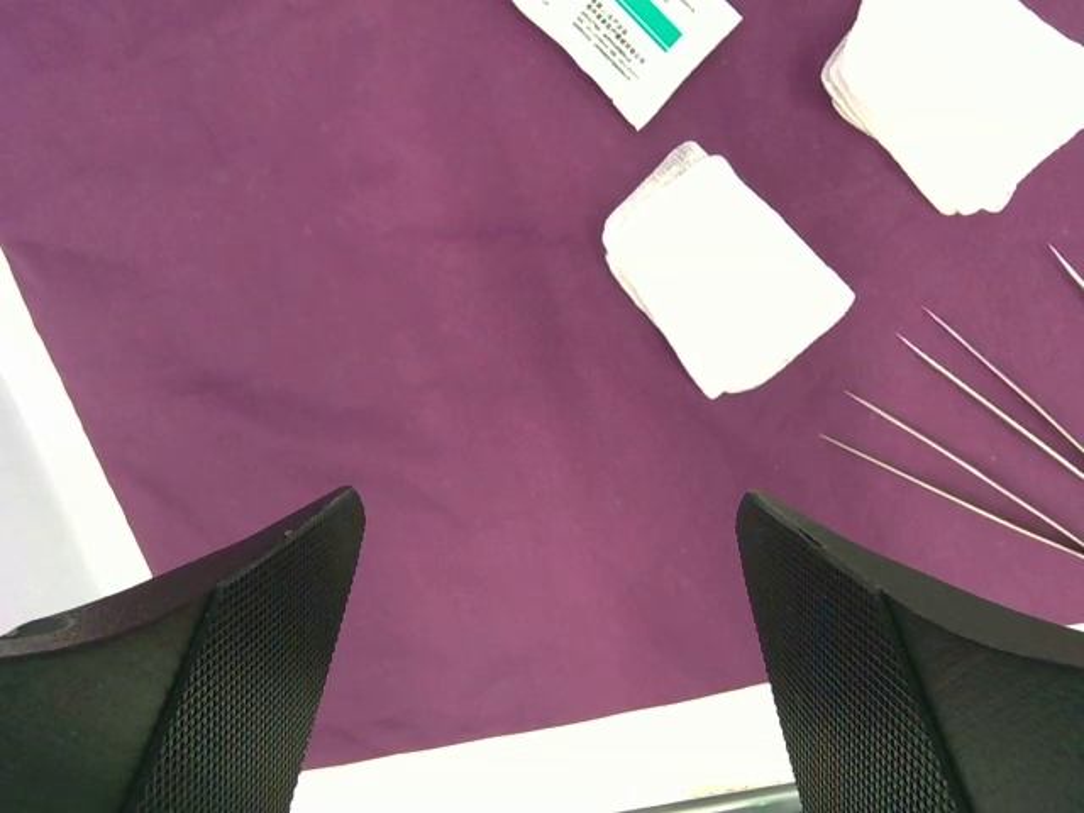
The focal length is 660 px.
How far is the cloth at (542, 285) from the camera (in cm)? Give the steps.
Actual size: about 26.4 cm
Edge pixels: (542, 34), (542, 727)
Size in the image = 727 - 34 = 693 px
Distance from the camera = focal length * actual size / size in the image = 660 * 26.4 / 693 = 25.1 cm
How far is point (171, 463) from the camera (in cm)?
24.5
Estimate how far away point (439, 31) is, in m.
0.222
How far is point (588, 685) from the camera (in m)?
0.272
